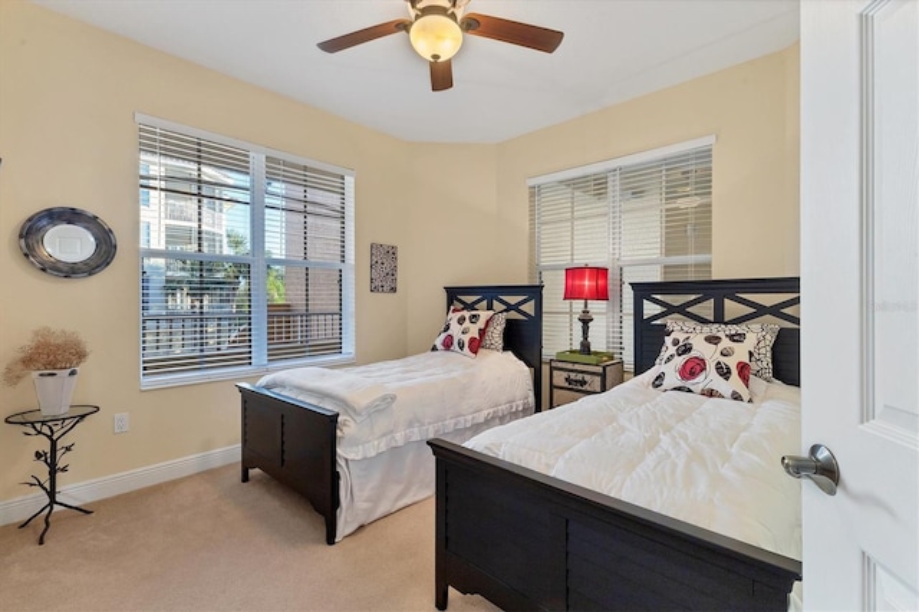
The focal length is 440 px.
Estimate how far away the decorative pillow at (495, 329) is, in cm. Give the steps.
Edges: (499, 311), (493, 350)
True span ≈ 34.6 cm
Span in pixels = √((499 − 493)² + (350 − 311)²) = 39 px
Distance = focal length × true span ÷ span in pixels = 440 × 34.6 ÷ 39 = 390.4 cm
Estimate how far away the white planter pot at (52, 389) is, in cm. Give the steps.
Edges: (56, 369), (56, 416)
True span ≈ 24.5 cm
Span in pixels = 416 − 369 = 47 px
Distance = focal length × true span ÷ span in pixels = 440 × 24.5 ÷ 47 = 229.4 cm
